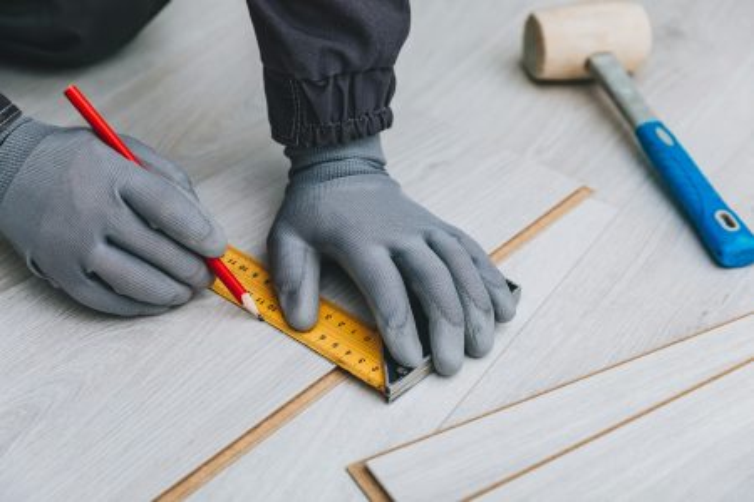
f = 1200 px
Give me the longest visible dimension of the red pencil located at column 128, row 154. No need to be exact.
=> 195 millimetres
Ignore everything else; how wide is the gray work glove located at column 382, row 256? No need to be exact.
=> 110 millimetres
